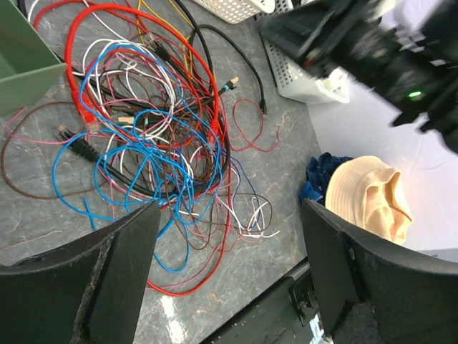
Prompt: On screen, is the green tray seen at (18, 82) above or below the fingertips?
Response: Above.

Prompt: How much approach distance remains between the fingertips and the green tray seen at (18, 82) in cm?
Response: 9.0 centimeters.

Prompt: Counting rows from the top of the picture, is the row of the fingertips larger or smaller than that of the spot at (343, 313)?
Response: Smaller.

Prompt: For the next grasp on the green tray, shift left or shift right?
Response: Left.

